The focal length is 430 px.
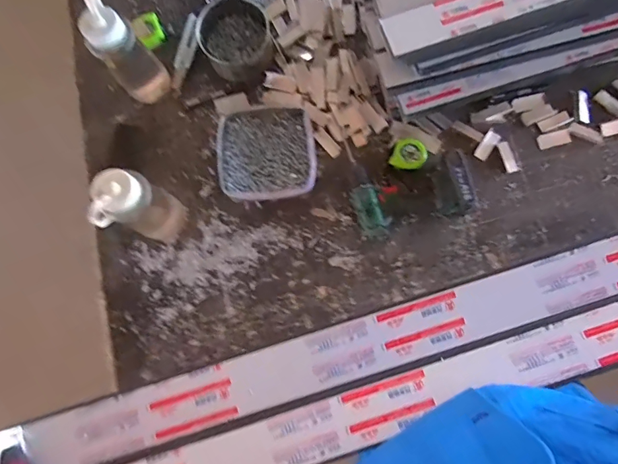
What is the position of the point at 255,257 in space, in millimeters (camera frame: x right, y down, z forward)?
(-102, 50, 865)

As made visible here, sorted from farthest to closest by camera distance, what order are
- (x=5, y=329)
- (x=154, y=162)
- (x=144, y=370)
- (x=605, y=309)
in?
(x=5, y=329)
(x=154, y=162)
(x=144, y=370)
(x=605, y=309)

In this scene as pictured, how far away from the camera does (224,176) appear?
88.0cm

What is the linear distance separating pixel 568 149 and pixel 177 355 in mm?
868

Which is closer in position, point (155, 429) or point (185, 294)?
point (155, 429)

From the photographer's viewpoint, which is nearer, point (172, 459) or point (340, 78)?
point (172, 459)

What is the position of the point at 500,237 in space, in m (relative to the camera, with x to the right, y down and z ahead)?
(0.372, 0.011, 0.813)

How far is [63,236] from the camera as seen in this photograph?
139.1 cm

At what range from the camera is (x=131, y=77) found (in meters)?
0.909

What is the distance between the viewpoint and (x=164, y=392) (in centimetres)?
57.6

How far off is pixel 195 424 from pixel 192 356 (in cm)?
28.4

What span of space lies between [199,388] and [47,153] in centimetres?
113.2

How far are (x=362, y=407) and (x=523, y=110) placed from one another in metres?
0.682

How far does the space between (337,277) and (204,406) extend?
0.356 metres

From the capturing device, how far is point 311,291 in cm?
84.0

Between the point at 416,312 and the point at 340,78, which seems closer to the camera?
the point at 416,312

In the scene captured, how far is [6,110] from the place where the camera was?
4.366 ft

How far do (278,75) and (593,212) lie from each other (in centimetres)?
69.5

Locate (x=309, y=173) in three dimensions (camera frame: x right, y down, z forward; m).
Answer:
(0.003, -0.113, 0.848)

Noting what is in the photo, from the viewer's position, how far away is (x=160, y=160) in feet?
3.067

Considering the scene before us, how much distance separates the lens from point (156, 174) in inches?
36.47

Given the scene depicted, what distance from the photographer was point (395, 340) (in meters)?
0.554

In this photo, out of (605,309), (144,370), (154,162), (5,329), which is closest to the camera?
(605,309)
